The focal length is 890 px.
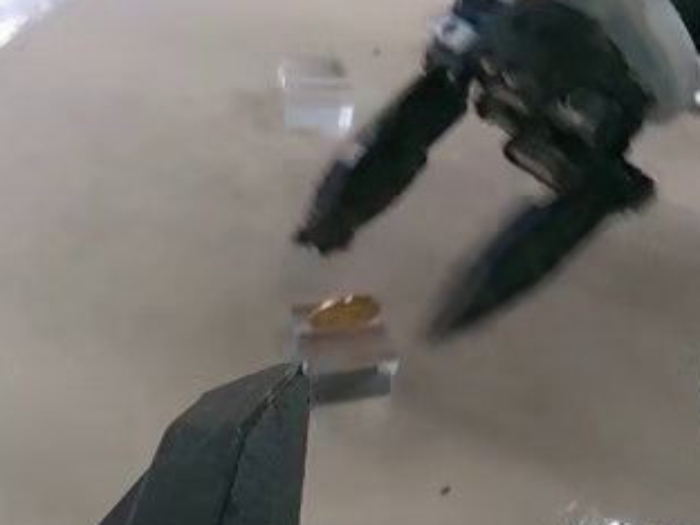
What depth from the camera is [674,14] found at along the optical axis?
235 millimetres

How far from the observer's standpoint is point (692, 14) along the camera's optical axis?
0.770 feet

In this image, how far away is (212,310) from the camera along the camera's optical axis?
28.7 cm

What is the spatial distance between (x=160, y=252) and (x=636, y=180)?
156 mm

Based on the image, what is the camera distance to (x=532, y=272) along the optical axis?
24.7 centimetres

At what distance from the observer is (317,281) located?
1.000ft

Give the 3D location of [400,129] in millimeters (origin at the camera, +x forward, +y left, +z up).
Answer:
(283, -16, 42)

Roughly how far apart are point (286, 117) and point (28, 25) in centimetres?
12.5

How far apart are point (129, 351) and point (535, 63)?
14.3 centimetres

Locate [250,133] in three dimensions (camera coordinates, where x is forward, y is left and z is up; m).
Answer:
(0.373, 0.040, 0.052)

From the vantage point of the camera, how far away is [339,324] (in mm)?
278

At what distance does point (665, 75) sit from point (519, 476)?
11.9 centimetres

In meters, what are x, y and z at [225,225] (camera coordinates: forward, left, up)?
(0.324, 0.044, 0.013)

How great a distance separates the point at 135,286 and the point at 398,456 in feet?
0.338

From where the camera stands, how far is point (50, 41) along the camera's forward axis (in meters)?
0.401

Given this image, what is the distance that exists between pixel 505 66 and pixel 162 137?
16.0cm

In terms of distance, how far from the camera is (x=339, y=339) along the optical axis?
0.896 ft

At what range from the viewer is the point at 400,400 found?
26.4 cm
